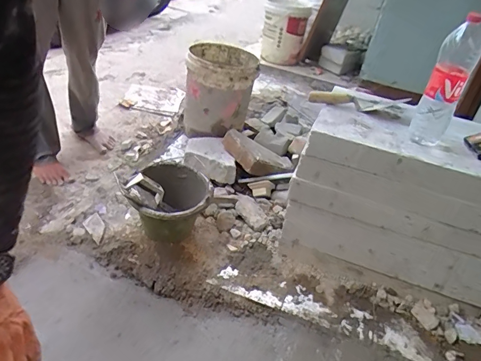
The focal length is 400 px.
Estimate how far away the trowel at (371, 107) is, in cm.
119.4
